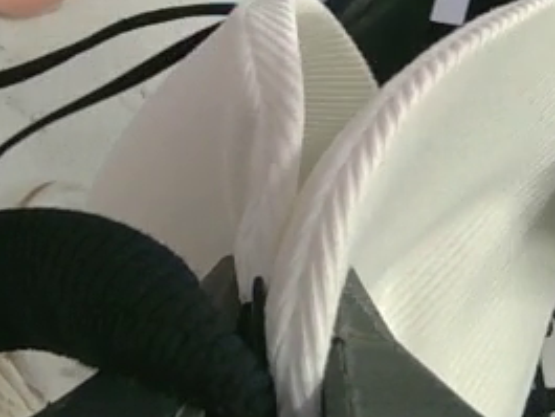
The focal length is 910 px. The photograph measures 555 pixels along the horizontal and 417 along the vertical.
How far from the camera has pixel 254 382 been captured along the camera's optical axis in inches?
3.73

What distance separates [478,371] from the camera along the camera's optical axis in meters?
0.181

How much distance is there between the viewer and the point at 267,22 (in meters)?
0.151

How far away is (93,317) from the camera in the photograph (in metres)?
0.107

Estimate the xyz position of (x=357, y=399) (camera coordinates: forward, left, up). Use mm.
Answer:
(87, -8, -18)

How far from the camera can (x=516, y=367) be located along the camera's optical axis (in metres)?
0.194

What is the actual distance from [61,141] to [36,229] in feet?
1.260

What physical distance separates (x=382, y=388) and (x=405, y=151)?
0.054m

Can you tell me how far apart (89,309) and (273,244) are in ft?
0.088

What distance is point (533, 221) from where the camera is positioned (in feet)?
0.609

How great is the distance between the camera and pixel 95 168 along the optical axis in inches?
19.83

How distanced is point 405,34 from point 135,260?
17.5 cm

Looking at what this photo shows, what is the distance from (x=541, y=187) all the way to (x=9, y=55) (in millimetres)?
363

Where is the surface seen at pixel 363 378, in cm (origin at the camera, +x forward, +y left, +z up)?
(9.3, -0.9, -1.7)

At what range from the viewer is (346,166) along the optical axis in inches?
4.84

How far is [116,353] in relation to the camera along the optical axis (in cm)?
10.4

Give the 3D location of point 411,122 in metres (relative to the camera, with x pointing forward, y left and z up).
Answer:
(0.134, -0.020, 0.013)
